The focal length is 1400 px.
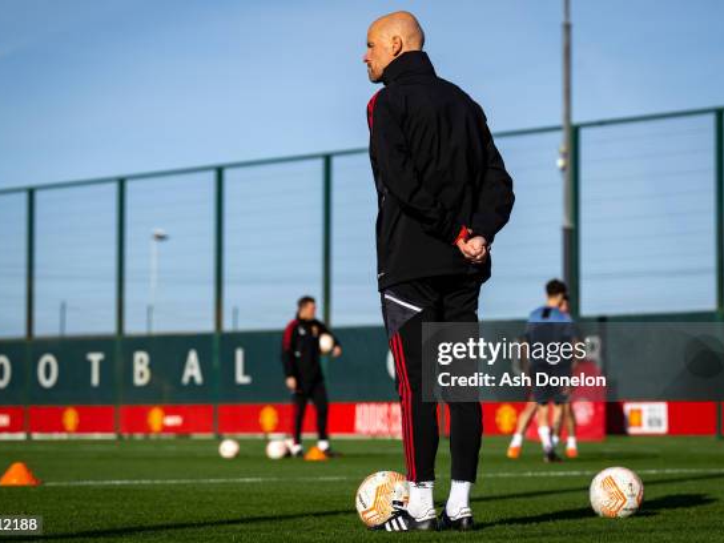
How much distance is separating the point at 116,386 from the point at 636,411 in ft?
35.4

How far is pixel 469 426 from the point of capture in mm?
6169

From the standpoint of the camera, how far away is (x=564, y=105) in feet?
82.9

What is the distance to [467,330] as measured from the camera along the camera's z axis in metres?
6.13

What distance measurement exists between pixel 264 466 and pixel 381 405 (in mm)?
10529

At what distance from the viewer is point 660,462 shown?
1436cm

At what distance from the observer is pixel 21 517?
24.3ft

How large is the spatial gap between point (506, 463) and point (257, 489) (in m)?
4.62

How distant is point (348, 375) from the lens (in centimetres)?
2540

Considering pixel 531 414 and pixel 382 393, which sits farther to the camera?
pixel 382 393

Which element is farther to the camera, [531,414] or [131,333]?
[131,333]

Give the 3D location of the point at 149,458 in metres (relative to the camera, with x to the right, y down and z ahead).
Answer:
(-2.55, 2.24, 16.73)

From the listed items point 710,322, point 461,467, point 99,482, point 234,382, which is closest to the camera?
point 461,467

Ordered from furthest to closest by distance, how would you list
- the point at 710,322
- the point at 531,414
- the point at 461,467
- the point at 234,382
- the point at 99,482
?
the point at 234,382
the point at 710,322
the point at 531,414
the point at 99,482
the point at 461,467

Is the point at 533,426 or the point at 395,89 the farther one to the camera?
the point at 533,426

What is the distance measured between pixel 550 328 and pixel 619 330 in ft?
27.9

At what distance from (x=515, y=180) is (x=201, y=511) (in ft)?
58.3

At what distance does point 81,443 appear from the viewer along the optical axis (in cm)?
2377

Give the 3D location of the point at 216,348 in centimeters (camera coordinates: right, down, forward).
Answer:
(-283, 148, 2705)

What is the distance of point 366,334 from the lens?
25393 millimetres

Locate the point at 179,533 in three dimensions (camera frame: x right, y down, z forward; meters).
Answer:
(-0.85, 1.22, 6.49)

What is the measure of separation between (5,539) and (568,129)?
64.9 feet

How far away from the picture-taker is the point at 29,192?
30.4 m
